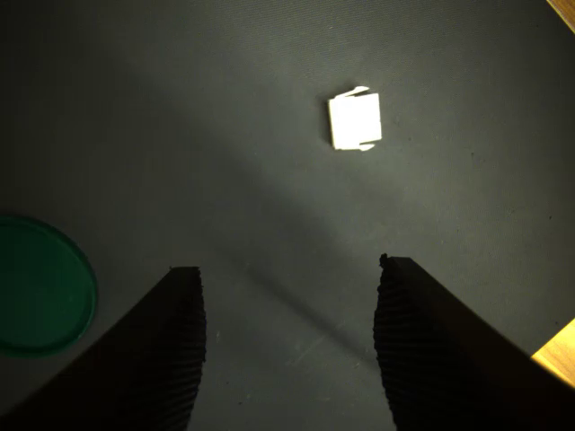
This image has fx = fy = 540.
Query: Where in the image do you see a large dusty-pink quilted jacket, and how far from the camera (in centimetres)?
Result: I can't answer that: there isn't a large dusty-pink quilted jacket in the photo.
Query: camera to the spot at pixel (358, 356) distance pls
Answer in centimetres. Reply in plain English.
Result: Close to 29.8 cm.
Query: Now find how far the spot at pixel (565, 175) is from the terminal at (355, 121). Answer in centimetres. Reply in plain English.
Result: I get 11.3 cm.
Query: Give the pixel coordinates of the lid.
Result: (36, 287)
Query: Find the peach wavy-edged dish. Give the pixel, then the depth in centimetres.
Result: I don't see the peach wavy-edged dish anywhere in the frame.
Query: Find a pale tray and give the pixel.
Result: I don't see any pale tray in this image.
